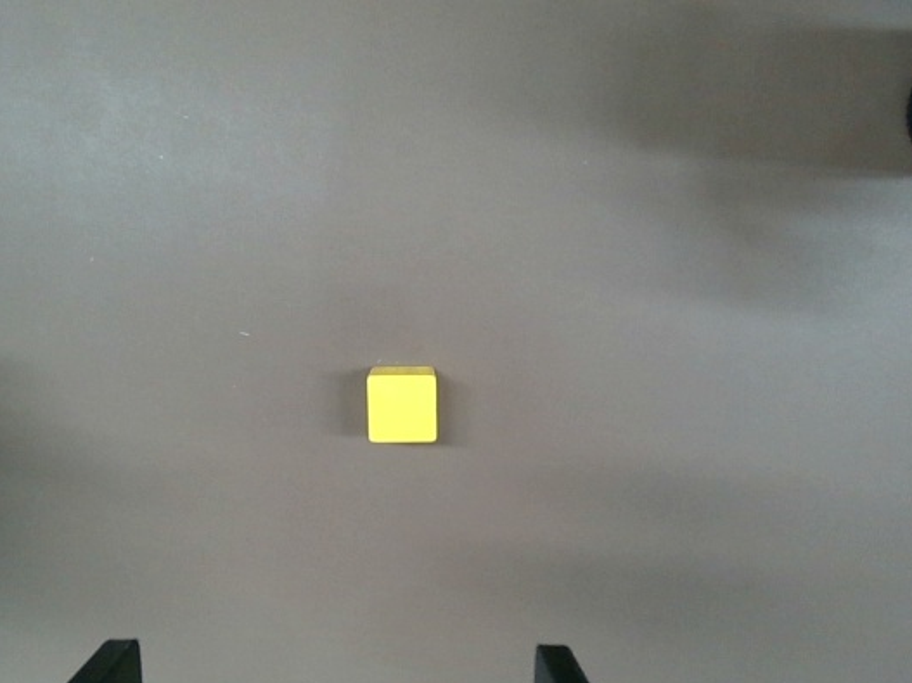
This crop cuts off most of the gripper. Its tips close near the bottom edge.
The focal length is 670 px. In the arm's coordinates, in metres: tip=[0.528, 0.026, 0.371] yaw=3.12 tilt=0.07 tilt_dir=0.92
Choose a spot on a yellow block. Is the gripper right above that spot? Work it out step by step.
Yellow block: pixel (402, 389)
Going straight down, the gripper lands at: (388, 419)
Gap right in the picture ≈ 0.011 m
Gap up in the picture ≈ 0.022 m
Picture right, in the arm's axes = (cos(yaw), sin(yaw)) = (cos(3.12), sin(3.12)) = (-1.000, 0.022)
Picture up, in the arm's axes = (-sin(yaw), cos(yaw)) = (-0.022, -1.000)
Move = gap right × picture right + gap up × picture up = 0.011 × (-1.000, 0.022) + 0.022 × (-0.022, -1.000) = (-0.011, -0.022) m
Goal = tip + move = (0.528, 0.026) + (-0.011, -0.022) = (0.517, 0.004) m
Distance to move = √((-0.011)² + (-0.022)²) = 0.025 m
Lined up (within 0.02 m)? 0.025 ≥ 0.02, so no
